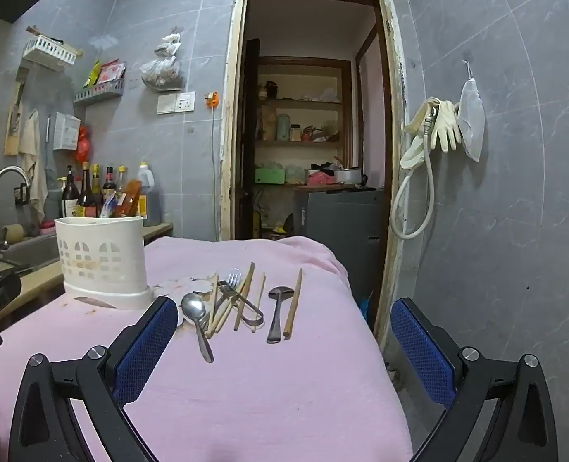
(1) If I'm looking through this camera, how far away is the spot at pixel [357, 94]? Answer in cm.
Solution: 193.3 centimeters.
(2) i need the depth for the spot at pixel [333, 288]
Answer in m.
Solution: 0.413 meters.
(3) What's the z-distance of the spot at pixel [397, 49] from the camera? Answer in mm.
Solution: 836 millimeters.
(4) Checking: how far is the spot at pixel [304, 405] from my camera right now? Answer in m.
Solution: 0.178 meters.
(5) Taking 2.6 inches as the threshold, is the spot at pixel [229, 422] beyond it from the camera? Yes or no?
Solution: Yes.
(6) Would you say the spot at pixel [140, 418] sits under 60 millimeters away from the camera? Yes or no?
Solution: No.
